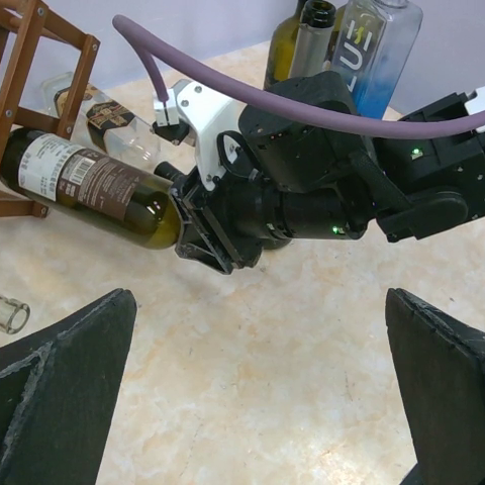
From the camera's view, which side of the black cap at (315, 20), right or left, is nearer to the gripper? Left
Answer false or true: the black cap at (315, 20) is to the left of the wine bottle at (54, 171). False
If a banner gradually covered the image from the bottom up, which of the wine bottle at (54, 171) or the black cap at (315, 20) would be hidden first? The wine bottle
